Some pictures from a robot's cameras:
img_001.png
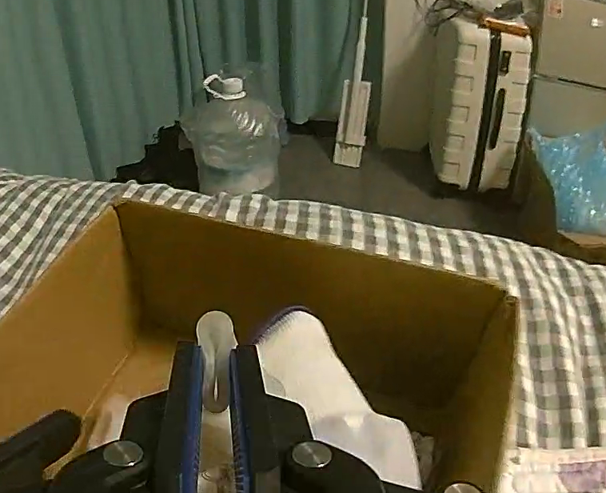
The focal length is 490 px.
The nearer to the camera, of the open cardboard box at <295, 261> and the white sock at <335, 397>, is the white sock.
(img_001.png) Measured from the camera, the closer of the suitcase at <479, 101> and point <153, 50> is the suitcase at <479, 101>.
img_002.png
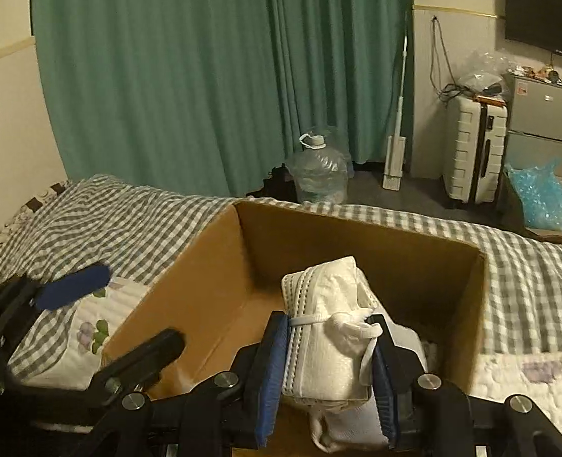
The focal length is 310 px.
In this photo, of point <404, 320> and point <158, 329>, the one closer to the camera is point <158, 329>.
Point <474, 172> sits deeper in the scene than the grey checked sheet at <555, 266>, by 1.12 m.
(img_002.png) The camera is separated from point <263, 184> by 2.01 m.
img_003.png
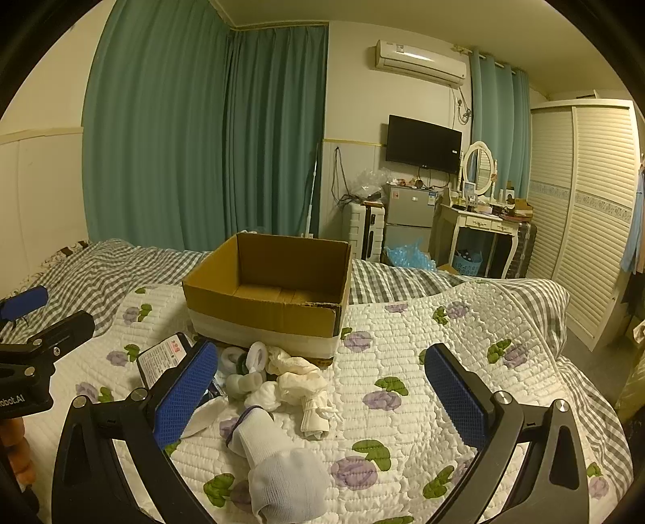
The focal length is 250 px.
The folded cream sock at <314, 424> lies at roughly 0.23 m from the camera.
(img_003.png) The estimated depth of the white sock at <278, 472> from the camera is 0.15 m.
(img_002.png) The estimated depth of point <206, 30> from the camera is 1.25 m.
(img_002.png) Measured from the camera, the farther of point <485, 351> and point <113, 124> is point <113, 124>.
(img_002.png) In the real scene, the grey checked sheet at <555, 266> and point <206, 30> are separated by 1.57 m, point to point.
